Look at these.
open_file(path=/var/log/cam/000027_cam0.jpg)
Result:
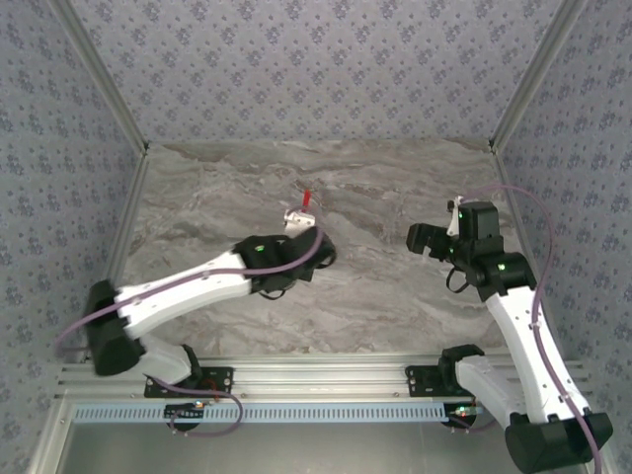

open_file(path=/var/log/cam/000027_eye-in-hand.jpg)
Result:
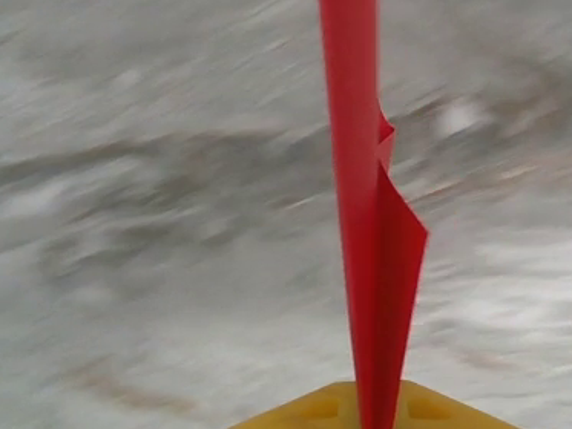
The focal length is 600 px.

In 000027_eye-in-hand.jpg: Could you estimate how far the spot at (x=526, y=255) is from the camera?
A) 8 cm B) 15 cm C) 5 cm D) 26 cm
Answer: D) 26 cm
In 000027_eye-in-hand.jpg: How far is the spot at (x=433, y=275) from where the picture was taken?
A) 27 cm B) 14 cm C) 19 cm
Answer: A) 27 cm
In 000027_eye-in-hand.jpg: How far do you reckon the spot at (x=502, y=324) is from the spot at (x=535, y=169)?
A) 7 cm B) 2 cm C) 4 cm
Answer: A) 7 cm
